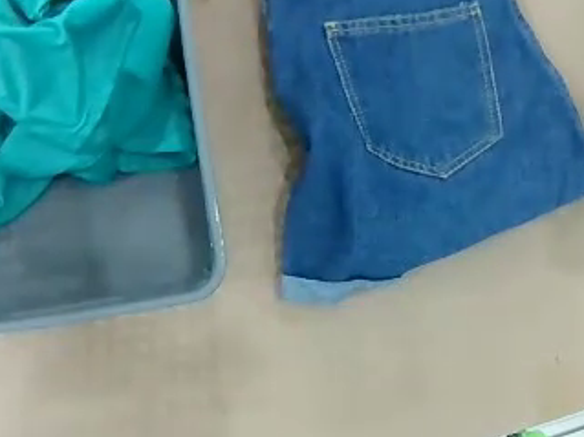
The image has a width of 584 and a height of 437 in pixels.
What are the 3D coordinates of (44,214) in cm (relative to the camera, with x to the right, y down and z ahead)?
(-19.1, -0.4, 48.8)

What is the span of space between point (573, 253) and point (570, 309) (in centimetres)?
4.8

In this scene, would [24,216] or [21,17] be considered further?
[24,216]

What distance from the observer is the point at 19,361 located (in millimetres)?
482

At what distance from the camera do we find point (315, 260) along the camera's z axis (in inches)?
18.67

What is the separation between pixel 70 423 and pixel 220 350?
0.134 metres

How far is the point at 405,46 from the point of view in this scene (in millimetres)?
504

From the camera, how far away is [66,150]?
1.409 feet

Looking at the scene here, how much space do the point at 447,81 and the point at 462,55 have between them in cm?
2.5

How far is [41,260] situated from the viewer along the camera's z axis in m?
0.485

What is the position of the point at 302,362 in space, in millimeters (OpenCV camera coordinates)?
(8, 111, 500)

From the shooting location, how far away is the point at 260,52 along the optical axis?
0.515 metres

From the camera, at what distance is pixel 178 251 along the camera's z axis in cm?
49.3

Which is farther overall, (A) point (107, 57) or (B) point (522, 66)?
(B) point (522, 66)

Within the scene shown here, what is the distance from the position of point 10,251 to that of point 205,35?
0.753ft

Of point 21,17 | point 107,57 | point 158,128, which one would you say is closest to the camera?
point 21,17

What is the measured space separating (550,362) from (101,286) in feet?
1.210

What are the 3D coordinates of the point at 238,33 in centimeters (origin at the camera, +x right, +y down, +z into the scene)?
(-4.3, -14.8, 51.5)

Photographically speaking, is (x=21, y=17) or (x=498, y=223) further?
(x=498, y=223)

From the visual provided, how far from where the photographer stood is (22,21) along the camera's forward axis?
0.370 metres

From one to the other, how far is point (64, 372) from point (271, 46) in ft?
0.964

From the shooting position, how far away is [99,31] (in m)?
0.393

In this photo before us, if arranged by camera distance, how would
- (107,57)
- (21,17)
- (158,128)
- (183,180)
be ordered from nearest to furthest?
(21,17) < (107,57) < (158,128) < (183,180)
